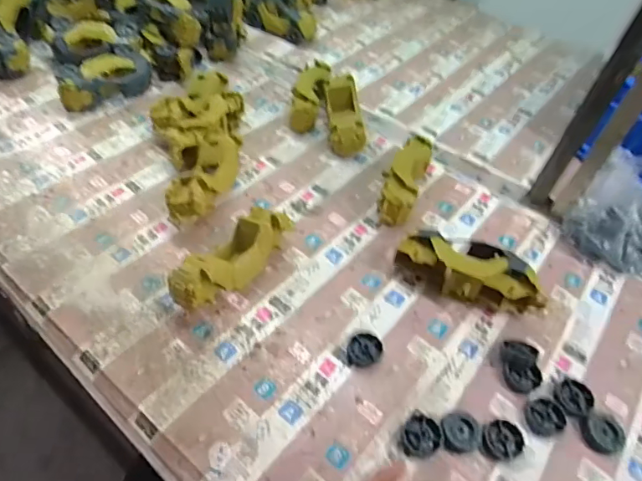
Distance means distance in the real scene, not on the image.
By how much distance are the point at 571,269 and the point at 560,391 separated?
18.4 cm

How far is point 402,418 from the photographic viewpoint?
494 mm

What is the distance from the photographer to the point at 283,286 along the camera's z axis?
0.584m

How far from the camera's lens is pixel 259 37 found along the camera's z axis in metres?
1.006

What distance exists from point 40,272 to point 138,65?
397 millimetres

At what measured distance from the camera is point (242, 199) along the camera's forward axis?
673 millimetres

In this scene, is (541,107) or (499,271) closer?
(499,271)

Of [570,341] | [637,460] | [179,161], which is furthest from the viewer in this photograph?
[179,161]

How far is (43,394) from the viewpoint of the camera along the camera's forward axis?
3.695 ft

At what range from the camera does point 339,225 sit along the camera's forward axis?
2.179 feet

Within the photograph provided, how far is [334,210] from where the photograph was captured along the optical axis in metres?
0.683

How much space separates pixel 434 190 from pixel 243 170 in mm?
287

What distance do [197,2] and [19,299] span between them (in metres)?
0.704

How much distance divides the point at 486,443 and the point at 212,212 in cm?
42.5

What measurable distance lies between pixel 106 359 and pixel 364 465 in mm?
278

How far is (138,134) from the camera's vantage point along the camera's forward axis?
2.453ft

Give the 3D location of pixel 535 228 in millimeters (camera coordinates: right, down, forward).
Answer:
(294, -17, 683)

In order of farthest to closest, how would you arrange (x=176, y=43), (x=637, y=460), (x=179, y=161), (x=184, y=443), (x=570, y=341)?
(x=176, y=43) > (x=179, y=161) > (x=570, y=341) > (x=637, y=460) > (x=184, y=443)

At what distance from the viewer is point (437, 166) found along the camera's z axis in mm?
760

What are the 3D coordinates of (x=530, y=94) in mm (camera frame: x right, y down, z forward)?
(393, -277, 924)

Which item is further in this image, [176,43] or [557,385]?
[176,43]

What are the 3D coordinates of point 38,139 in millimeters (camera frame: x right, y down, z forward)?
(-426, -153, 701)

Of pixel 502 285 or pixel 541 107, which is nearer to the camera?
pixel 502 285
